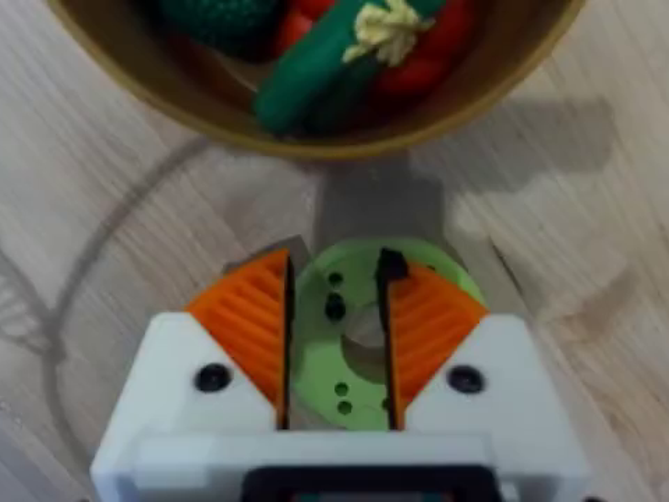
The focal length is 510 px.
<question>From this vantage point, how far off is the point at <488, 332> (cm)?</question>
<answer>Roughly 15.8 cm.</answer>
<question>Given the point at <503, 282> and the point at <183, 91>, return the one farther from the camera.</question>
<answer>The point at <503, 282>.</answer>
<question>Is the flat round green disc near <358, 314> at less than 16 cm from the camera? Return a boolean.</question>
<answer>False</answer>
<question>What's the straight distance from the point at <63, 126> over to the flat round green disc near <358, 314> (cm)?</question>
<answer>Roughly 14.6 cm.</answer>
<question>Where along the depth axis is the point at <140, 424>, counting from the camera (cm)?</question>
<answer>Roughly 12.6 cm.</answer>
